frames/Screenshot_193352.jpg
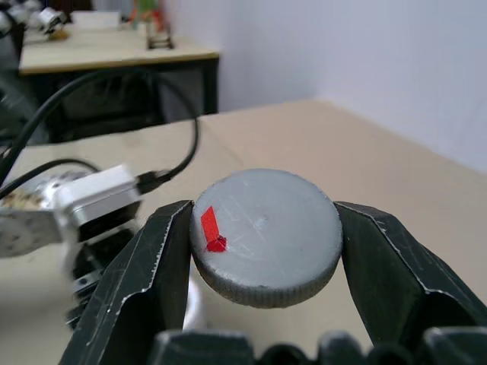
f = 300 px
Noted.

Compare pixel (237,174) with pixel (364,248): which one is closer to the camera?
pixel (364,248)
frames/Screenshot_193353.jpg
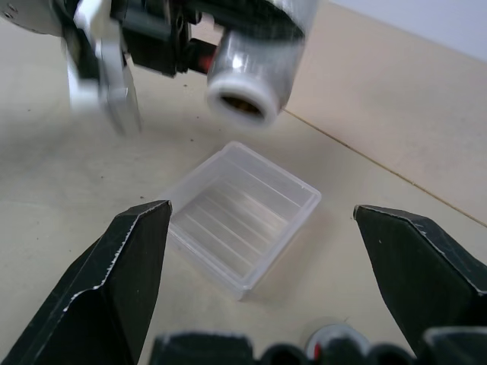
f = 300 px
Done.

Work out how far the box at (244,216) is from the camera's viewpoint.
approx. 10.6in
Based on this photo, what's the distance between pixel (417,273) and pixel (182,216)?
approx. 8.3in
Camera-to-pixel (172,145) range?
approx. 12.5in
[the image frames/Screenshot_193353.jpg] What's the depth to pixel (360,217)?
approx. 4.1in
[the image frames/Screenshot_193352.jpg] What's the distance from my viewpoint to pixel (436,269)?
approx. 2.4in
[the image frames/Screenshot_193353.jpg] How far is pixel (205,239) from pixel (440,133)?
approx. 13.2in
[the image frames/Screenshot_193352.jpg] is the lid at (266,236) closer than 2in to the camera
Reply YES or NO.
NO
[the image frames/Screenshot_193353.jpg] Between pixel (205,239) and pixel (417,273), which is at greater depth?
pixel (205,239)
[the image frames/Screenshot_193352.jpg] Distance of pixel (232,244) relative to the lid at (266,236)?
approx. 0.4in
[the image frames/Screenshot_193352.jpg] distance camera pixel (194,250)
approx. 3.5in
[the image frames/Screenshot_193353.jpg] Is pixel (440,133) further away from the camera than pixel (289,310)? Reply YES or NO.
YES
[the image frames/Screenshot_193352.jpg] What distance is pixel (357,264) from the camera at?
approx. 3.3in
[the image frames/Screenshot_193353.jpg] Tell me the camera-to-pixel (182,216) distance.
approx. 10.3in
